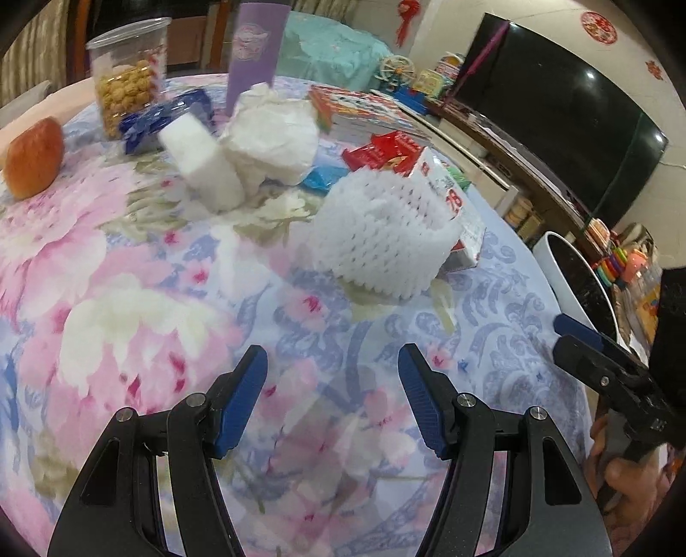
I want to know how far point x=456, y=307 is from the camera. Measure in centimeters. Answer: 17.1 centimeters
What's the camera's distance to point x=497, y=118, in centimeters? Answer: 101.7 centimeters
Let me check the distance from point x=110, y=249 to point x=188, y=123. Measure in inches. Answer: 3.9 inches
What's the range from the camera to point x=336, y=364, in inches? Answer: 5.0 inches
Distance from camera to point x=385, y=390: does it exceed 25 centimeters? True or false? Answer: False
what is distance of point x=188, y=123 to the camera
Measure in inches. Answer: 5.5 inches
